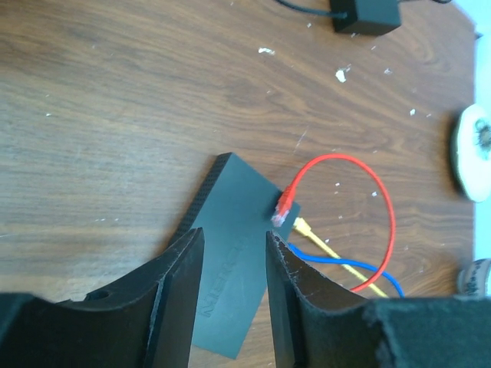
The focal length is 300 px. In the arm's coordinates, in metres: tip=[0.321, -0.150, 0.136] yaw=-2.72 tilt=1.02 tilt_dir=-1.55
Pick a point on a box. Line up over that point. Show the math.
Box: pixel (234, 231)
Going straight down, the gripper lands at: (158, 222)
Offset right in the image: about 0.061 m
Offset up in the image: about -0.009 m
Image right, in the arm's axes = (cos(yaw), sin(yaw)) = (cos(-2.72), sin(-2.72)) = (-0.912, -0.409)
Image up, in the arm's axes = (-sin(yaw), cos(yaw)) = (0.409, -0.912)
Move = offset right * image right + offset up * image up = 0.061 * (-0.912, -0.409) + (-0.009) * (0.409, -0.912) = (-0.059, -0.017) m
Goal = tip + move = (0.321, -0.150) + (-0.059, -0.017) = (0.262, -0.167) m
Distance to move = sqrt((-0.059)^2 + (-0.017)^2) = 0.061 m
Lined up to begin with (within 0.02 m)? 0.061 >= 0.02, so no
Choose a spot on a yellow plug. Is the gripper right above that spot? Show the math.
Yellow plug: pixel (304, 227)
Going straight down, the gripper lands at: (158, 222)
Offset right in the image: about 0.158 m
Offset up in the image: about -0.011 m
Image right, in the arm's axes = (cos(yaw), sin(yaw)) = (cos(-2.72), sin(-2.72)) = (-0.912, -0.409)
Image up, in the arm's axes = (-sin(yaw), cos(yaw)) = (0.409, -0.912)
Move = offset right * image right + offset up * image up = 0.158 * (-0.912, -0.409) + (-0.011) * (0.409, -0.912) = (-0.149, -0.055) m
Goal = tip + move = (0.321, -0.150) + (-0.149, -0.055) = (0.172, -0.205) m
Distance to move = sqrt((-0.149)^2 + (-0.055)^2) = 0.159 m
Lined up (within 0.02 m)? 0.159 >= 0.02, so no
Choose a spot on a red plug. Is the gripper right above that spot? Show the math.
Red plug: pixel (285, 205)
Going straight down, the gripper lands at: (158, 222)
Offset right in the image: about 0.110 m
Offset up in the image: about 0.014 m
Image right, in the arm's axes = (cos(yaw), sin(yaw)) = (cos(-2.72), sin(-2.72)) = (-0.912, -0.409)
Image up, in the arm's axes = (-sin(yaw), cos(yaw)) = (0.409, -0.912)
Move = offset right * image right + offset up * image up = 0.110 * (-0.912, -0.409) + 0.014 * (0.409, -0.912) = (-0.095, -0.058) m
Goal = tip + move = (0.321, -0.150) + (-0.095, -0.058) = (0.226, -0.208) m
Distance to move = sqrt((-0.095)^2 + (-0.058)^2) = 0.111 m
Lined up (within 0.02 m)? 0.111 >= 0.02, so no
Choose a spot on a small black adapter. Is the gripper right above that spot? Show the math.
Small black adapter: pixel (366, 14)
Going straight down, the gripper lands at: (158, 222)
Offset right in the image: about 0.240 m
Offset up in the image: about 0.251 m
Image right, in the arm's axes = (cos(yaw), sin(yaw)) = (cos(-2.72), sin(-2.72)) = (-0.912, -0.409)
Image up, in the arm's axes = (-sin(yaw), cos(yaw)) = (0.409, -0.912)
Move = offset right * image right + offset up * image up = 0.240 * (-0.912, -0.409) + 0.251 * (0.409, -0.912) = (-0.116, -0.327) m
Goal = tip + move = (0.321, -0.150) + (-0.116, -0.327) = (0.205, -0.477) m
Distance to move = sqrt((-0.116)^2 + (-0.327)^2) = 0.347 m
Lined up (within 0.02 m)? 0.347 >= 0.02, so no
